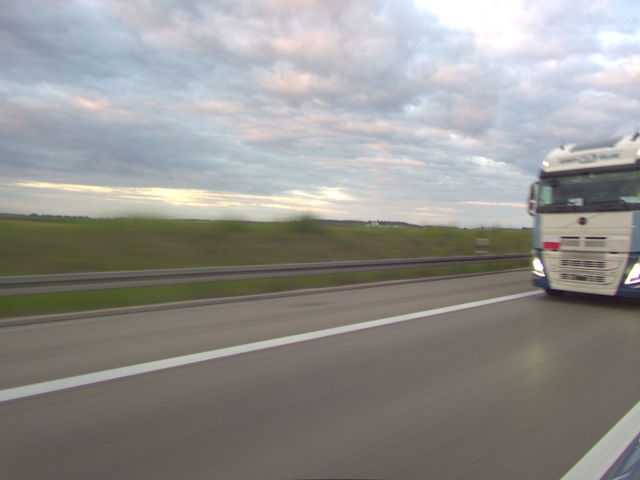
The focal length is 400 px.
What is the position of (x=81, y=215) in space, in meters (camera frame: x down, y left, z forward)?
(-0.60, 6.06, 10.41)

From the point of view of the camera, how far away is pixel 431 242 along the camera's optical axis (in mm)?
18081

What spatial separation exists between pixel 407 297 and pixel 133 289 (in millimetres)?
6138

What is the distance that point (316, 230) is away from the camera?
1458cm

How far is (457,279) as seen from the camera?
13.4 meters

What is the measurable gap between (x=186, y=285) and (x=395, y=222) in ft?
34.3

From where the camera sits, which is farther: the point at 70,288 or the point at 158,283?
the point at 158,283

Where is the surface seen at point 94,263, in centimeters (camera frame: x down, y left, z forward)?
(52, 519, 941)

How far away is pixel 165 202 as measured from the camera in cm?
1135

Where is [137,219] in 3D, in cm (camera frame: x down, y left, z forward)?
(-56, 499, 1109)

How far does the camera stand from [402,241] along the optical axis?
1696cm

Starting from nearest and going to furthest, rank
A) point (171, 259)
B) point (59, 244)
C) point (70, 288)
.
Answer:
point (70, 288)
point (59, 244)
point (171, 259)

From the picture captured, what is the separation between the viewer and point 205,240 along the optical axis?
11583mm

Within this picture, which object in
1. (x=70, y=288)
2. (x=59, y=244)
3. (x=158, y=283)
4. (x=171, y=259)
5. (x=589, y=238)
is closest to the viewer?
(x=70, y=288)

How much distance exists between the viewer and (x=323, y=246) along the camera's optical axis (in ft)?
45.7

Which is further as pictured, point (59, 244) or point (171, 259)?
point (171, 259)

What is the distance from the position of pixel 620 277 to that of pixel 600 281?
408 mm

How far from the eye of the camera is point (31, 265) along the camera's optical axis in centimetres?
877

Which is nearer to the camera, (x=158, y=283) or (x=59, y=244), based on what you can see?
(x=158, y=283)

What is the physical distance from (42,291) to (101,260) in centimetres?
278

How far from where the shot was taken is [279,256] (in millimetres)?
12494

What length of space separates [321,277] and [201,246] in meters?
3.46

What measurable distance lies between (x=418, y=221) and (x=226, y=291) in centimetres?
1083
